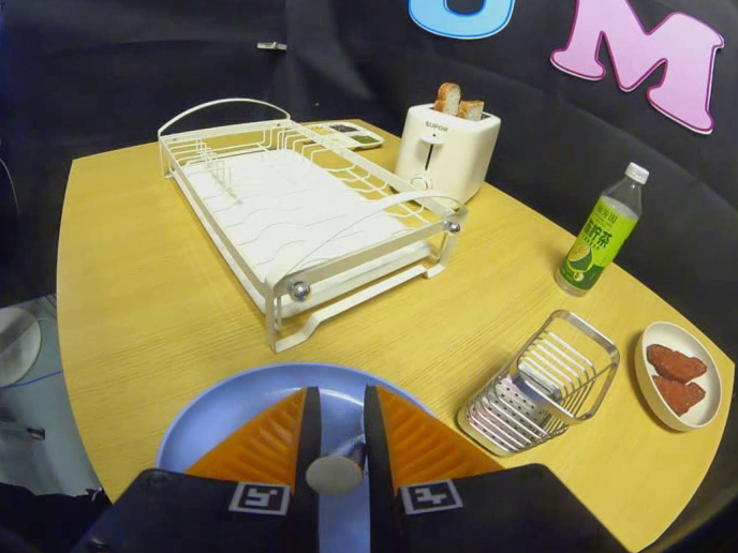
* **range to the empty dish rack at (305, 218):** 45.3 cm
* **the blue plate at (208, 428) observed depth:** 20.2 cm
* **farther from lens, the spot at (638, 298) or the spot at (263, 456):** The spot at (638, 298)
